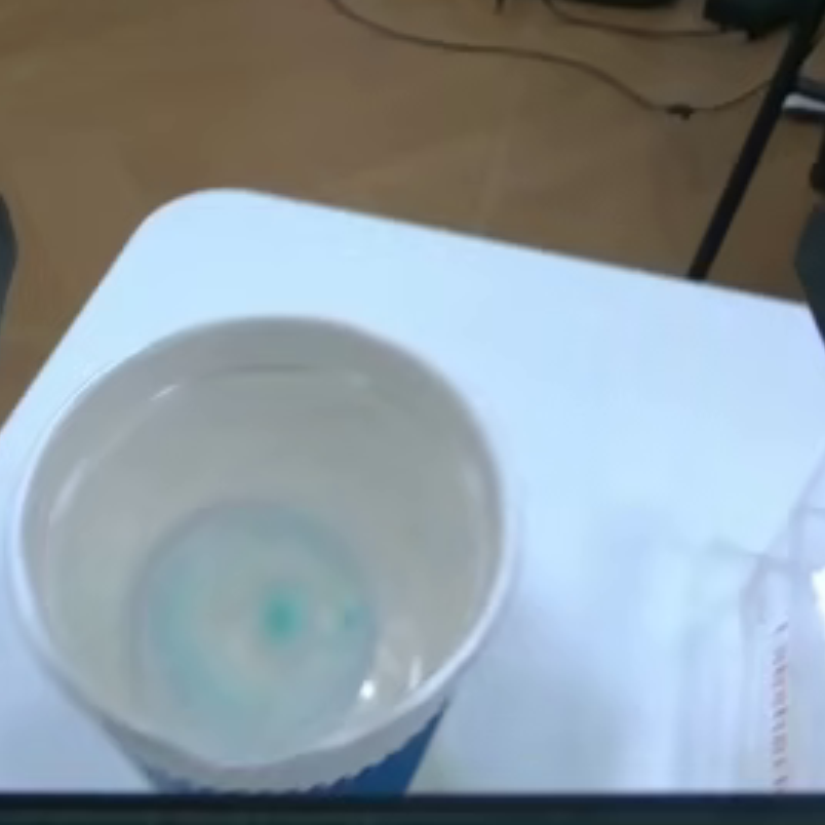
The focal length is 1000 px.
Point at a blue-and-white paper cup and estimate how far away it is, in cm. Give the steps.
Pixel: (257, 574)
Edges: (20, 554), (506, 554)
Apparent size = 506 - 20 = 486 px
True size: about 7.1 cm
Depth = focal length * true size / apparent size = 1000 * 7.1 / 486 = 14.6 cm
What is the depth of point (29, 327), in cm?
124.9
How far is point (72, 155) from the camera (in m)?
1.497
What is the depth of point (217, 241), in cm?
31.8
